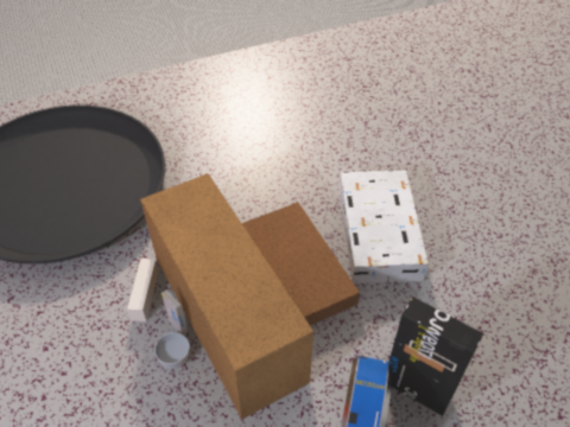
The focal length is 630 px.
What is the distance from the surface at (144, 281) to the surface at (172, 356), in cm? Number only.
8.6

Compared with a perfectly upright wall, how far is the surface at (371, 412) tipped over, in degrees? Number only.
63

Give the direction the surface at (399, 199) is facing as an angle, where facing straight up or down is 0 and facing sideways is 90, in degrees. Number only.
0

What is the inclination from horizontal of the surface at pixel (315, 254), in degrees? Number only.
0

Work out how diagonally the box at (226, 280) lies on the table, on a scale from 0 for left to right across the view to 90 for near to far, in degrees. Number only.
61

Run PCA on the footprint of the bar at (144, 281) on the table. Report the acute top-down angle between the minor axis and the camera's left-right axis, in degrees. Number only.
4

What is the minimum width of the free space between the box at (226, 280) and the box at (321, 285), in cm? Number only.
0.4

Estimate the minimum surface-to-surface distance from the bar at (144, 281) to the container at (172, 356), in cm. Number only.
3.3

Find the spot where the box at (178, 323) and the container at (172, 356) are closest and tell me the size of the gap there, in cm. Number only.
0.4

